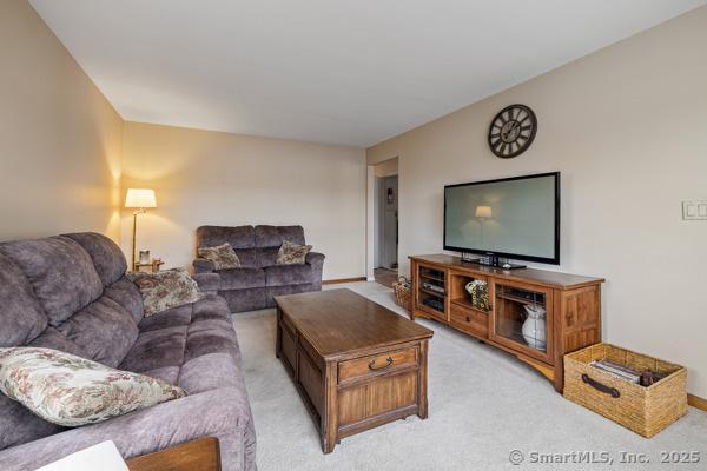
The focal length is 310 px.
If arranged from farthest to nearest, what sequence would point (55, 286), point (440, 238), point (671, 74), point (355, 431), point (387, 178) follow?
point (387, 178), point (440, 238), point (671, 74), point (355, 431), point (55, 286)

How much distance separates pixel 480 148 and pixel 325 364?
2790 mm

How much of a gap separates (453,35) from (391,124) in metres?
2.03

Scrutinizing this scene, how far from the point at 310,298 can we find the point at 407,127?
2929 millimetres

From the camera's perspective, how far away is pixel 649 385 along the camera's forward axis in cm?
172

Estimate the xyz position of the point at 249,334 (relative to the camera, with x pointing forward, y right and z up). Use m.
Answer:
(3.02, -1.00, -0.96)

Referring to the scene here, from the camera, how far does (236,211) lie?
4688 mm

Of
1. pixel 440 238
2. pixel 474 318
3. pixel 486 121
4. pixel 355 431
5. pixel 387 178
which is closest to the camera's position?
pixel 355 431

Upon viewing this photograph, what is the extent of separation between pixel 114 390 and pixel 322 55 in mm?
2468

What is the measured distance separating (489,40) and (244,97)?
2354mm

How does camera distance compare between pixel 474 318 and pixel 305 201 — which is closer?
pixel 474 318

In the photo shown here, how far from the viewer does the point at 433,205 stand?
13.1 feet

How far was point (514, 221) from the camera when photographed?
277 cm

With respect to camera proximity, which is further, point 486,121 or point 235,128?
point 235,128

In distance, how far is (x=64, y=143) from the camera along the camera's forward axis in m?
2.37

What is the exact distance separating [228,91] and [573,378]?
12.1 feet

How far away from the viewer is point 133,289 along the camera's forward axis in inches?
84.4

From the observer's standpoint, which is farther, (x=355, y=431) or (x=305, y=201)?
(x=305, y=201)

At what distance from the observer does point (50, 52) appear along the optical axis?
7.04ft

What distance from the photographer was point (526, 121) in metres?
2.84

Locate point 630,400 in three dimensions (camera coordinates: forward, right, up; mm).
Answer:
(1670, 1480, -883)

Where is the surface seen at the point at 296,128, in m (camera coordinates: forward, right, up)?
(4.41, -0.80, 1.50)

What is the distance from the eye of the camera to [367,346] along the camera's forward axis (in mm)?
1582
